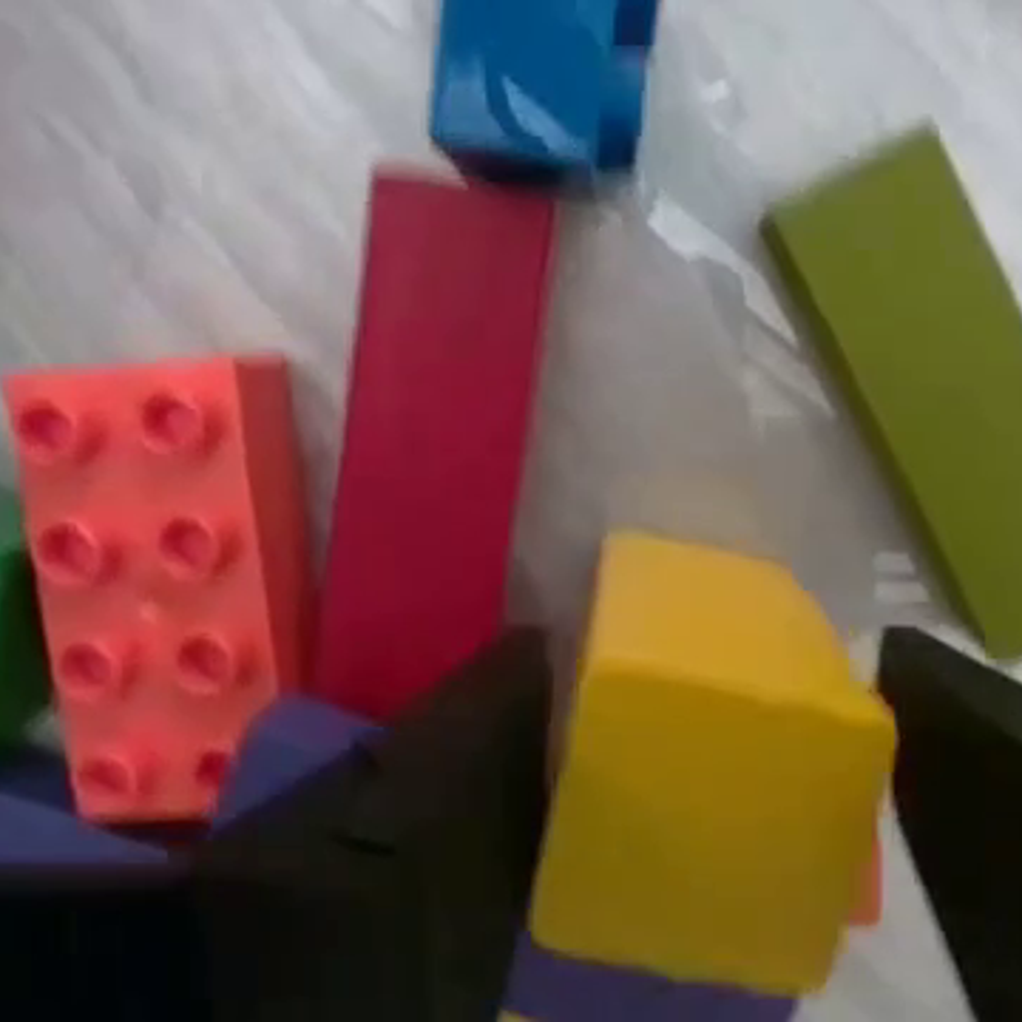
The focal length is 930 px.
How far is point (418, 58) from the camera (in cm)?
13.1
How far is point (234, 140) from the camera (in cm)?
13.4
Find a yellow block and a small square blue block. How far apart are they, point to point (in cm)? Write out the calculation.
Yellow block: pixel (725, 770), depth: about 8.3 cm
Small square blue block: pixel (543, 58), depth: about 10.2 cm
Gap across the image: about 7.6 cm
Depth gap = 10.2 - 8.3 = 1.9 cm
Total distance = sqrt(gap across the image^2 + depth gap^2) = sqrt(7.6^2 + 1.9^2) = 7.8 cm
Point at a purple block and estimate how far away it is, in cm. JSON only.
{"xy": [543, 983], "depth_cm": 11.2}
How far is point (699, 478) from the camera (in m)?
0.141
